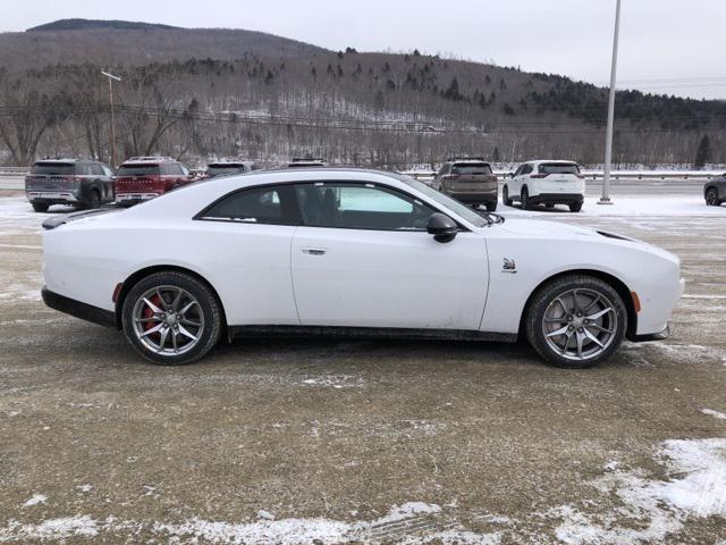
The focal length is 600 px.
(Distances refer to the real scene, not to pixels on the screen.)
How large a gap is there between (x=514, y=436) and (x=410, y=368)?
3.92 feet

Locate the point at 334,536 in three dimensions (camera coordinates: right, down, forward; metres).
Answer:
(-0.12, 1.09, 2.48)

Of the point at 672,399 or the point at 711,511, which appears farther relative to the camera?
the point at 672,399

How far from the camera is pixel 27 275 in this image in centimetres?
795

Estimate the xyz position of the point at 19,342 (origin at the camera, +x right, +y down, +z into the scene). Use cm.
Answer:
(-289, 59, 504)

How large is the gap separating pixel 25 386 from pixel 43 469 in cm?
130

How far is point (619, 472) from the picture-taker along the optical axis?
2957 mm

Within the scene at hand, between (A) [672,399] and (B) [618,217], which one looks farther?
(B) [618,217]

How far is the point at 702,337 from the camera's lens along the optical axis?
204 inches

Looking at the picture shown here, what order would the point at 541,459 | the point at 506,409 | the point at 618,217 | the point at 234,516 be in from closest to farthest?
the point at 234,516
the point at 541,459
the point at 506,409
the point at 618,217

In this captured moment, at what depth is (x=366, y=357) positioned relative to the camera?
468 centimetres

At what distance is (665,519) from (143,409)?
2896 millimetres

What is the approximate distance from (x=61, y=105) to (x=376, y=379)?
3307 inches

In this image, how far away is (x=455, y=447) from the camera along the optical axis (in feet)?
10.5

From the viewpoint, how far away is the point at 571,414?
11.8 feet

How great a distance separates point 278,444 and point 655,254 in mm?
3013

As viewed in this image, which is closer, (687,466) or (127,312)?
(687,466)

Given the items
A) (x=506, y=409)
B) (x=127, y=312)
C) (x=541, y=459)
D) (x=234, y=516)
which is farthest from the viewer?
(x=127, y=312)

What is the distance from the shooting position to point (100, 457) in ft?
10.2

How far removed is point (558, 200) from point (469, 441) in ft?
54.7

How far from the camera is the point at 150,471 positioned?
9.72 ft

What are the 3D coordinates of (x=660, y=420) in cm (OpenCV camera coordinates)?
(176, 88, 354)

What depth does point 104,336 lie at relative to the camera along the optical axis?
17.3 feet
